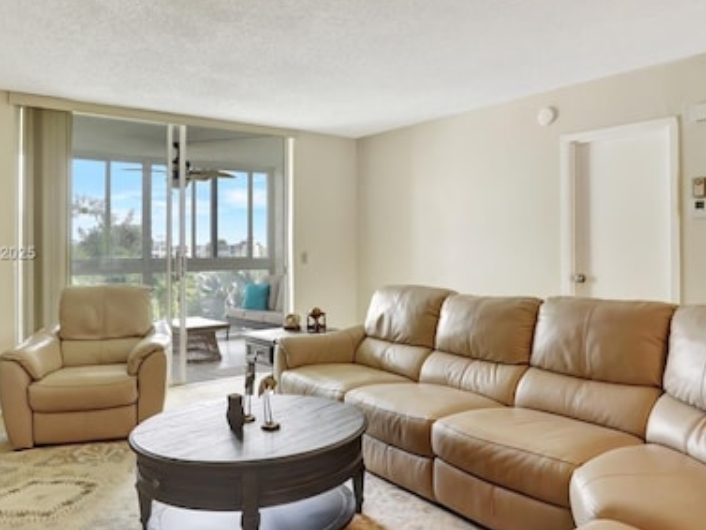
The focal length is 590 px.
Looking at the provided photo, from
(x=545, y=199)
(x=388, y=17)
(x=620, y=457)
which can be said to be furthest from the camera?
(x=545, y=199)

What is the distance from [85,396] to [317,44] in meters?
2.63

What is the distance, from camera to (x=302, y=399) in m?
3.09

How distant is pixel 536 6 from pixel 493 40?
51cm

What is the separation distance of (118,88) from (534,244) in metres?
3.44

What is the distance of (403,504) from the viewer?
2.86 meters

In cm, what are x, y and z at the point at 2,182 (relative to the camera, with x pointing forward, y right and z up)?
(469, -267, 64)

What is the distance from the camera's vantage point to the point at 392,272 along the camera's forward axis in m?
6.18

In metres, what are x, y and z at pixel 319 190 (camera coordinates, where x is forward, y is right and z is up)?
(6.38, -0.35, 0.82)

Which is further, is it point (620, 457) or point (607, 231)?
point (607, 231)

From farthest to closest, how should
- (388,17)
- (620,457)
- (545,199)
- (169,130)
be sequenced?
(169,130)
(545,199)
(388,17)
(620,457)

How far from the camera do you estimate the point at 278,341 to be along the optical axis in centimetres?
402

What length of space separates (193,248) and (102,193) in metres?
0.93

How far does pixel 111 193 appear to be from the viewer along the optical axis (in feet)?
17.3

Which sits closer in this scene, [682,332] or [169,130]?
[682,332]

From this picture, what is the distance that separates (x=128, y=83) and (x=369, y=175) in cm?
280

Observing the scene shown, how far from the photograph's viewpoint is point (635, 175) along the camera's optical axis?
4.06 metres

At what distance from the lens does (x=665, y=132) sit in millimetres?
3830

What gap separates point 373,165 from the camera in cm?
640

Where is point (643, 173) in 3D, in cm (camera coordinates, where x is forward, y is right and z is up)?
(400, 207, 65)

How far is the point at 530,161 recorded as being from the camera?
4705 millimetres

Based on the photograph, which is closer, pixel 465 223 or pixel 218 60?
pixel 218 60

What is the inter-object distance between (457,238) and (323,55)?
2.36 m
